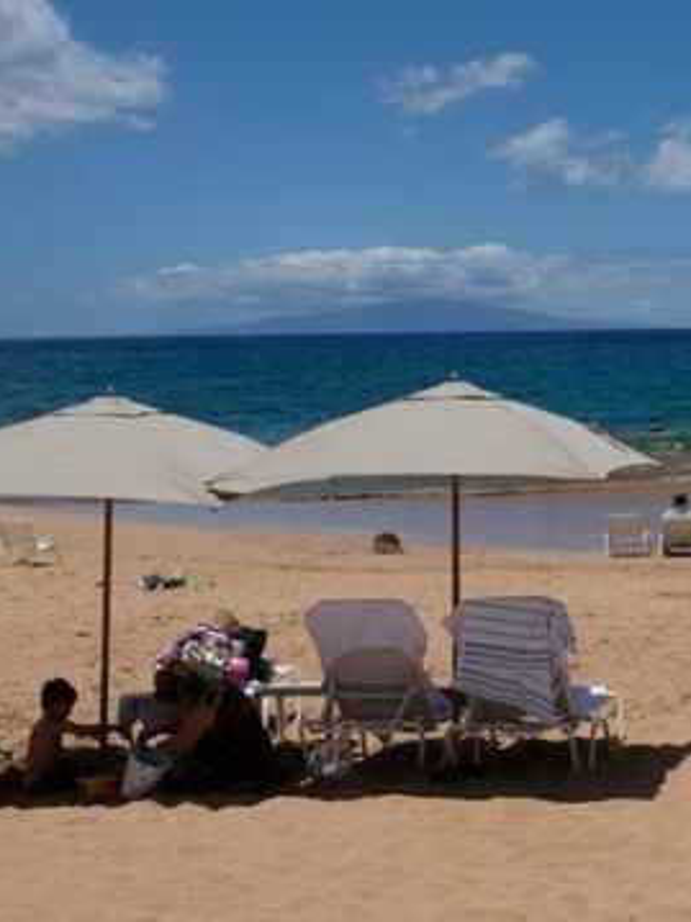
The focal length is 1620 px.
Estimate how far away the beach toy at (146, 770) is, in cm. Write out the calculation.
Edges: (124, 767), (173, 767)
Real span ≈ 24.2 cm
Span in the image = 173 - 124 = 49 px
Depth = focal length * real span / span in the image = 1620 * 24.2 / 49 = 800.1 cm
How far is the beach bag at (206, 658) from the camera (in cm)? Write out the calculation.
Edges: (181, 649), (230, 665)
Real span ≈ 26.8 cm
Span in the image = sqrt((230 - 181)^2 + (665 - 649)^2) = 52 px
Depth = focal length * real span / span in the image = 1620 * 26.8 / 52 = 834.9 cm
